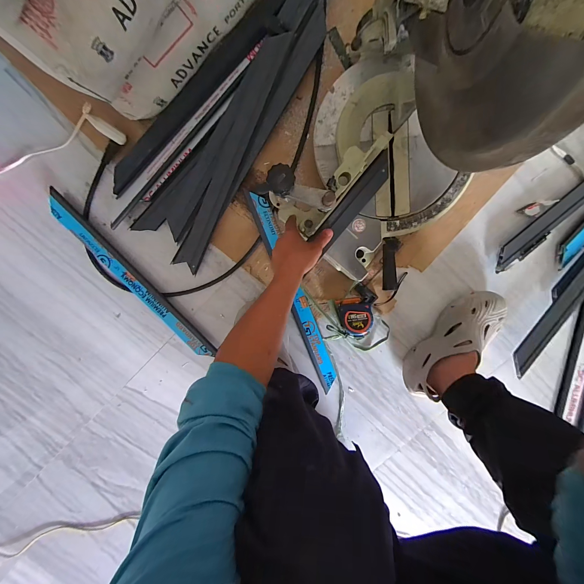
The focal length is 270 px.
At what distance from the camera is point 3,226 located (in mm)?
597

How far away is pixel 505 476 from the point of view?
39.5cm

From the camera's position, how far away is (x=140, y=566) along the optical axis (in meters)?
0.180

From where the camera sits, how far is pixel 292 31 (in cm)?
47.0

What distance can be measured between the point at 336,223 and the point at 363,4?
0.427 meters

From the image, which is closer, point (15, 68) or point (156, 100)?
point (156, 100)

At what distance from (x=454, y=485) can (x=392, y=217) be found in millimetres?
726

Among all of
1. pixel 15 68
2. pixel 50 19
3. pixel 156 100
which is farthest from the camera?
pixel 15 68

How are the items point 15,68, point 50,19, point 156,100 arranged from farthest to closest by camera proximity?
point 15,68 > point 156,100 > point 50,19

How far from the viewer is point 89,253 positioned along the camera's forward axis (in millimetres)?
583

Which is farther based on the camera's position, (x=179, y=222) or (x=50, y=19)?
(x=179, y=222)

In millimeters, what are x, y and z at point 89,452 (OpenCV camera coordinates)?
(-526, 419, 693)

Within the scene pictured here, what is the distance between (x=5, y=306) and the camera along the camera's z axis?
61.9 centimetres

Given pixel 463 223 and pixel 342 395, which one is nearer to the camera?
pixel 463 223

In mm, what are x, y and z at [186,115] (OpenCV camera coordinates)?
(-216, -360, 542)

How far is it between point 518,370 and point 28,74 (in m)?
1.208

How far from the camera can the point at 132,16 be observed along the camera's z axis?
352 mm

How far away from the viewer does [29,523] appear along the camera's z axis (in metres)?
0.739

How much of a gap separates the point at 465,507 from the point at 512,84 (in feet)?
3.085

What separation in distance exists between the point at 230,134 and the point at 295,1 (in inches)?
9.60

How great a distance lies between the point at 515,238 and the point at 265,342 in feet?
1.922

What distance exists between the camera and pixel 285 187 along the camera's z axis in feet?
1.149

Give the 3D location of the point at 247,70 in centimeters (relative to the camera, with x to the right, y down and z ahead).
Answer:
(-8.4, -41.3, 49.7)
